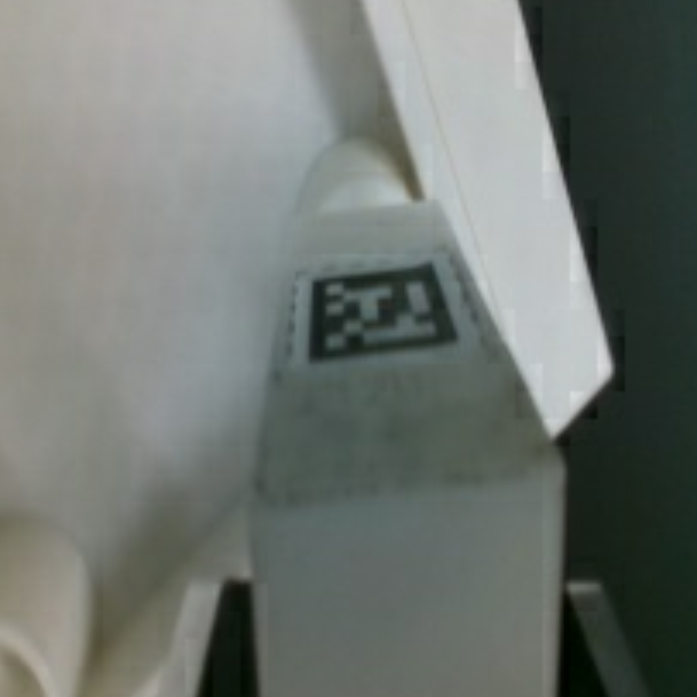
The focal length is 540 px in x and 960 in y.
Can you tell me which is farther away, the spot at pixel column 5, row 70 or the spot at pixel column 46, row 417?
The spot at pixel column 46, row 417
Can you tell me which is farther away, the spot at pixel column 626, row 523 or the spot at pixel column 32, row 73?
The spot at pixel column 626, row 523
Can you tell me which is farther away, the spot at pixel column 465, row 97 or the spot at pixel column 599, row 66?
The spot at pixel column 599, row 66
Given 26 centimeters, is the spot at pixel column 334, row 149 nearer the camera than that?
Yes
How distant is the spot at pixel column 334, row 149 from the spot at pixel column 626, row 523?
Roughly 12.1 centimeters
